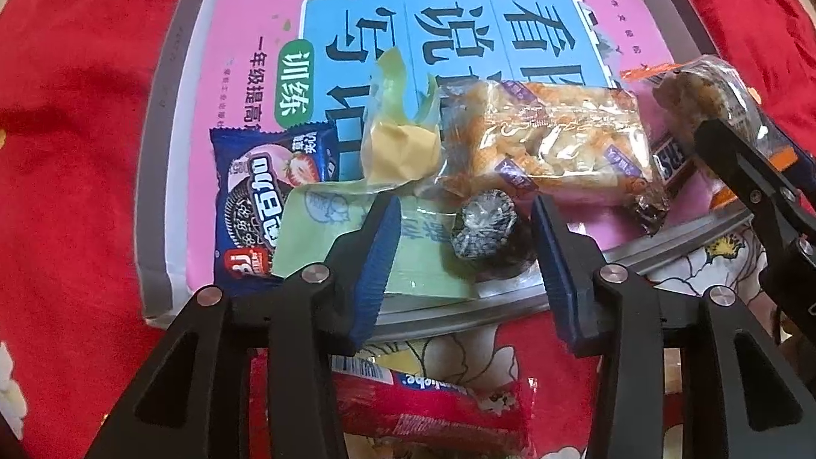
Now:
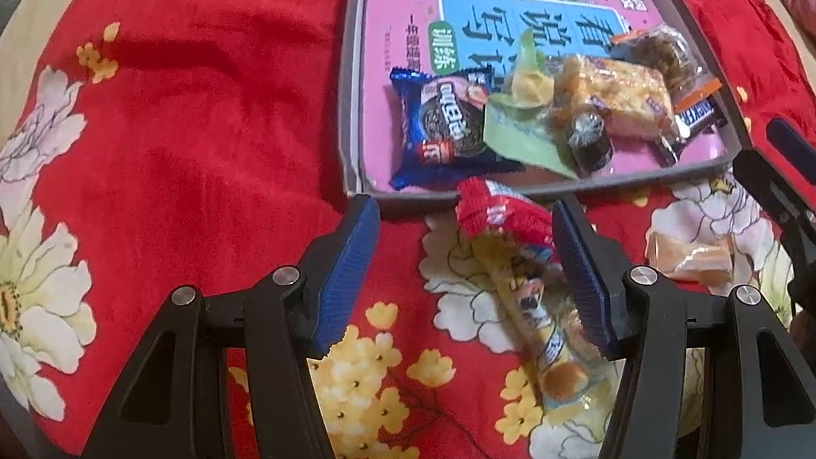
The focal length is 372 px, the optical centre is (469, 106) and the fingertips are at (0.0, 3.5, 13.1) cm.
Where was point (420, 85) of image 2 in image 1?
[232, 159]
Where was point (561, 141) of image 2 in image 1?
[447, 236]
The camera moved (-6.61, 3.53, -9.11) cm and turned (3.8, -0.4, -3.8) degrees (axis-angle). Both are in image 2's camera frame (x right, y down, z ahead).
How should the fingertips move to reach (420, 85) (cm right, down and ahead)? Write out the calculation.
Match in image 1: (232, 159)
Lens distortion: too large to triangulate
Depth ≈ 21.3 cm
Right of the camera = (x - centre x) × depth / focal length = (420 - 469) × 21.3 / 372 = -2.8 cm
Down from the camera = (y - centre y) × depth / focal length = (85 - 106) × 21.3 / 372 = -1.2 cm
Offset = (right, down, depth) - fingertips = (-2.8, -1.2, 21.3) - (0.0, 3.5, 13.1) = (-2.8, -4.7, 8.2) cm
Between the fingers? no
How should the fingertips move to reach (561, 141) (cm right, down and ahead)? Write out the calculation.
Match in image 1: (447, 236)
Lens distortion: small
Corrected for the turn = (447, 236) rotated by (-3.8, 0.4, 3.8) degrees = (439, 263)
Disparity in x = 439 - 561 = -122 px
Pixels from centre = 439 - 469 = -30 px
Depth = (focal length × move right - pixels from centre × move ahead) / disparity = (372 × (-6.61) - (-30) × (-9.11)) / (-122) = (-2458.92 - 273.3) / (-122) = -2732.22 / (-122) = 22.4 cm
Right of the camera ≈ 5.7 cm
Down from the camera ≈ 2.1 cm
Offset = (right, down, depth) - fingertips = (5.7, 2.1, 22.4) - (0.0, 3.5, 13.1) = (5.7, -1.4, 9.3) cm
Between the fingers? no
